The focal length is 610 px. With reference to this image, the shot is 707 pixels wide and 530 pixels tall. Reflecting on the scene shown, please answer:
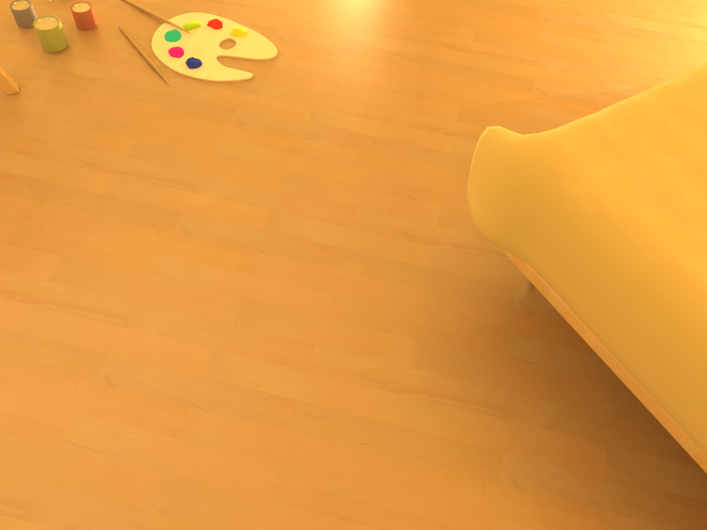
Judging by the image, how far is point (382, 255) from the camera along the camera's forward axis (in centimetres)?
142

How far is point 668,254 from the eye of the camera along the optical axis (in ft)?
3.05

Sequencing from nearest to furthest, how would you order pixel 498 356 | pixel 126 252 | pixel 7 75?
pixel 498 356 < pixel 126 252 < pixel 7 75

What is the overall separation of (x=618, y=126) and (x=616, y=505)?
0.69m

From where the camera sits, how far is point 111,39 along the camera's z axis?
182cm

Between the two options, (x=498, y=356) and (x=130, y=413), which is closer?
(x=130, y=413)

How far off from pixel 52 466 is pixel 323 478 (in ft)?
1.59

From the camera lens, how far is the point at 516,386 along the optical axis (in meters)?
1.25

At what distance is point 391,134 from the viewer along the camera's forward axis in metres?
1.66

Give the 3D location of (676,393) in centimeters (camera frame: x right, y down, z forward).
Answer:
(48, 19, 91)

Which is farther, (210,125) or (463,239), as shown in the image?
(210,125)

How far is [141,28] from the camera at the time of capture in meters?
1.86

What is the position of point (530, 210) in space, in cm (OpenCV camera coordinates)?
(30, -9, 104)

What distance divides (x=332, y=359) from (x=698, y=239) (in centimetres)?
70

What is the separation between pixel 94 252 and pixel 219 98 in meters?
0.58

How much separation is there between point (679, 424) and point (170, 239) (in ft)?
3.53

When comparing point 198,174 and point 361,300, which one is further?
point 198,174

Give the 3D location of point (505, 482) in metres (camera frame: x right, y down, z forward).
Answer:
(0.28, 0.40, 1.14)

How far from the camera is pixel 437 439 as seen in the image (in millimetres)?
1176

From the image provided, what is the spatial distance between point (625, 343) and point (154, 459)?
2.75 ft

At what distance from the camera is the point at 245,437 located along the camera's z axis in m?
1.15

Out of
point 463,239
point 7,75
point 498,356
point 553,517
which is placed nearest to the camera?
point 553,517

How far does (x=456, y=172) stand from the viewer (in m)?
1.60
